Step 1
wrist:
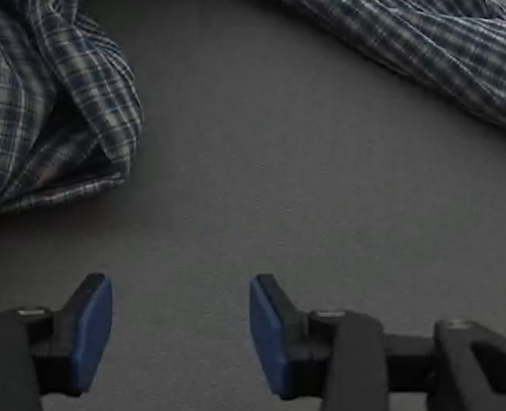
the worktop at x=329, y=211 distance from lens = 28 cm
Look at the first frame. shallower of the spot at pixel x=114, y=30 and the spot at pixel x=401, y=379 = The spot at pixel x=401, y=379
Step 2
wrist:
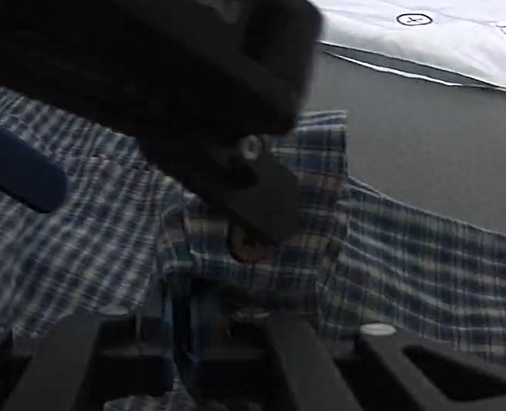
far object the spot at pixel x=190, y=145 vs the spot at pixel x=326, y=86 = The spot at pixel x=326, y=86
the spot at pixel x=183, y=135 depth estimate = 9 cm
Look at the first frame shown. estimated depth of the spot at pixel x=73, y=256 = 24 cm
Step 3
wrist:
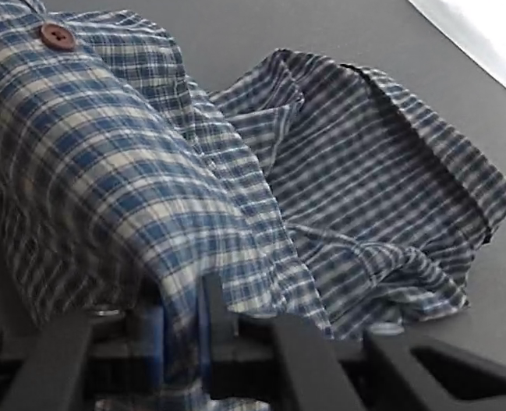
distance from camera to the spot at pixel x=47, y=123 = 14 cm
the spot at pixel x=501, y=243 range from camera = 49 cm
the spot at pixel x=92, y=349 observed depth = 9 cm
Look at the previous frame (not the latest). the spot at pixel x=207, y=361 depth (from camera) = 9 cm
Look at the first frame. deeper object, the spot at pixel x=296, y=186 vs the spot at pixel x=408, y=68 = The spot at pixel x=408, y=68
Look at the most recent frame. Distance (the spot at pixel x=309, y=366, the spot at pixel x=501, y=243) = 46 cm
